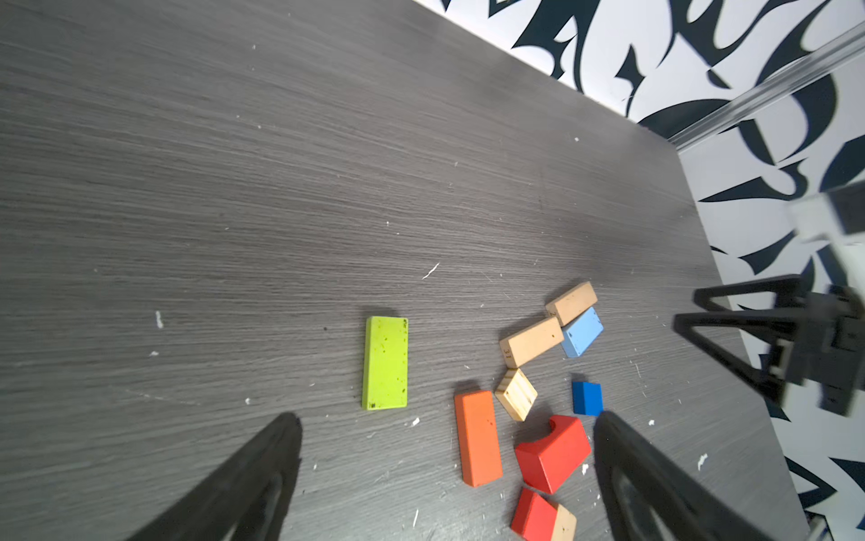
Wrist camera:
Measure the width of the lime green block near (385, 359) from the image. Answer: ~3.2 cm
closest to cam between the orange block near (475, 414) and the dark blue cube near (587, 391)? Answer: The orange block
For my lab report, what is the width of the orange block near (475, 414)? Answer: ~3.2 cm
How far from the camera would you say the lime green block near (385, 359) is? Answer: ~22.1 cm
